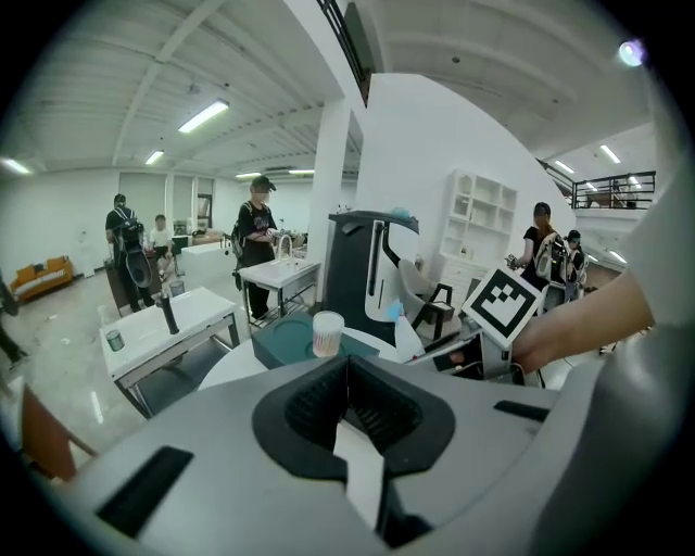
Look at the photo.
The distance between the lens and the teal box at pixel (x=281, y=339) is thirty-three centimetres.
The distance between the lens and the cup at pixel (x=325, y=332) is twenty-eight centimetres.
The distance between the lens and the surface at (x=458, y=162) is two hundred two centimetres.
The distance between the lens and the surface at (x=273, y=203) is six hundred sixty-nine centimetres.
